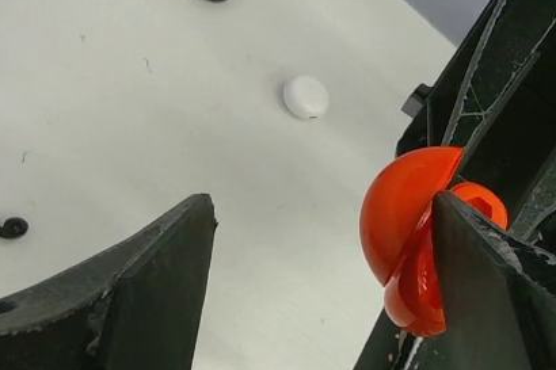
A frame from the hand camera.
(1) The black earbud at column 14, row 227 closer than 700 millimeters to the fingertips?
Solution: yes
